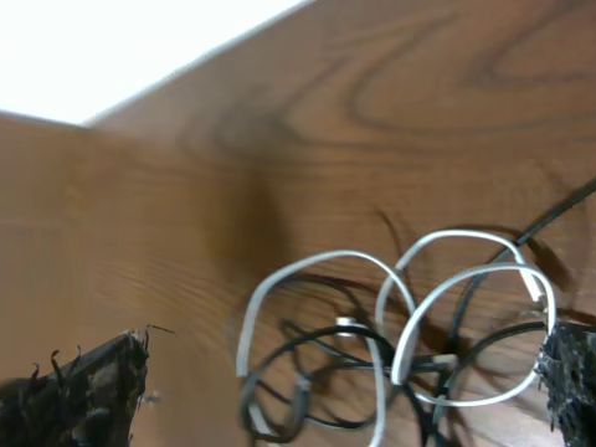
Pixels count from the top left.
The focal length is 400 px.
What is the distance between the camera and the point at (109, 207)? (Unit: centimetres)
75.7 cm, roughly.
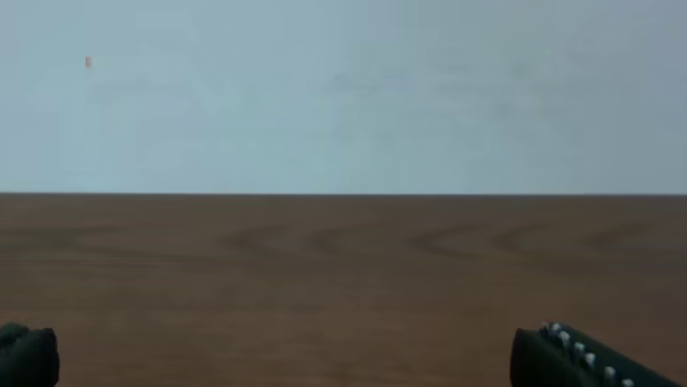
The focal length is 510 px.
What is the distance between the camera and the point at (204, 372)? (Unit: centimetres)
38.9 cm, roughly.
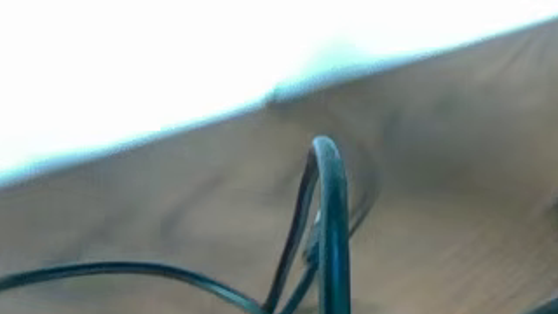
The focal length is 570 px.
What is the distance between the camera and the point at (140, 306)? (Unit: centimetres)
43.5 cm, roughly.
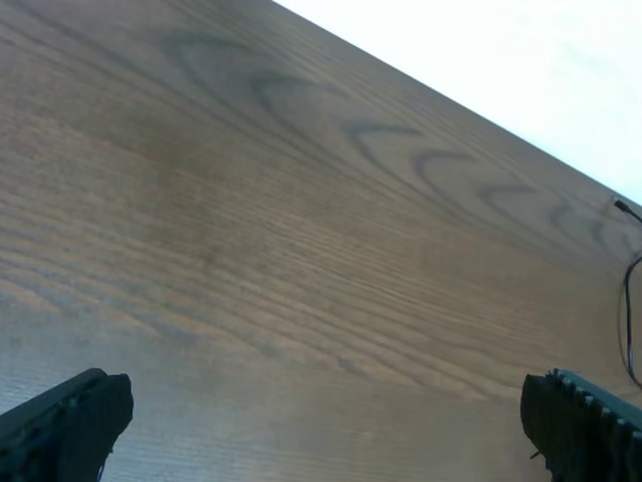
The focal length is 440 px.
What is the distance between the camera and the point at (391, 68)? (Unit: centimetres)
51.2 cm, roughly.
